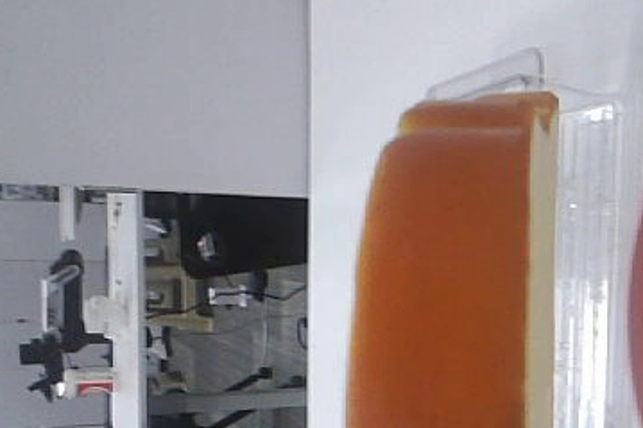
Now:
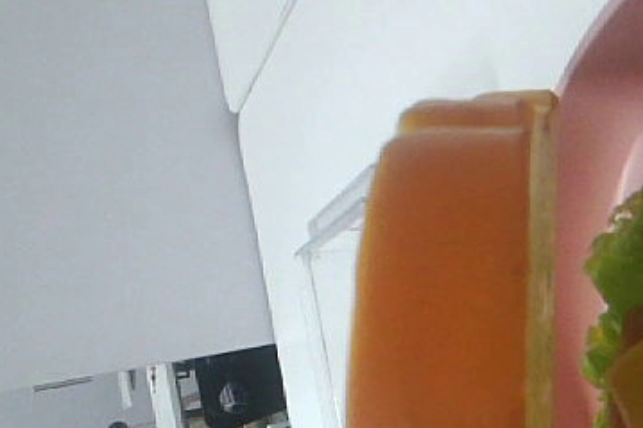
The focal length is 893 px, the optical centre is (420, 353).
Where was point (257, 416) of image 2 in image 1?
[229, 271]
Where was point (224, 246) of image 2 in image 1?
[277, 94]
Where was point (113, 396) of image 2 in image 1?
[53, 227]
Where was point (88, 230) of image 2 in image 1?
[156, 50]
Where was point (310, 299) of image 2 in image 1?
hidden
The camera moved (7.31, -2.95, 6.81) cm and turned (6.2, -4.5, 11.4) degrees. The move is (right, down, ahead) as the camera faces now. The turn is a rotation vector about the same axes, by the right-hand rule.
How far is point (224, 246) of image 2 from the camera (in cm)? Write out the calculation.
Same point in image 1: (277, 94)
Lens distortion: small
Without the rotation = (277, 94) rotated by (-6.2, 4.5, -11.4) degrees = (313, 223)
Disparity in x = 313 - 224 = 89 px
Pixels from centre = 313 - 420 = -107 px
Depth = (focal length * move right - pixels from centre * move ahead) / disparity = (893 * 7.31 - (-107) * 6.81) / 89 = (6527.83 - (-728.67)) / 89 = 7256.5 / 89 = 81.5 cm
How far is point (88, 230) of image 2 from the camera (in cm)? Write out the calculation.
Same point in image 1: (156, 50)
Lens distortion: small
Without the rotation = (156, 50) rotated by (-6.2, 4.5, -11.4) degrees = (194, 207)
Disparity in x = 194 - 88 = 106 px
Pixels from centre = 194 - 420 = -226 px
Depth = (focal length * move right - pixels from centre * move ahead) / disparity = (893 * 7.31 - (-226) * 6.81) / 106 = (6527.83 - (-1539.06)) / 106 = 8066.89 / 106 = 76.1 cm
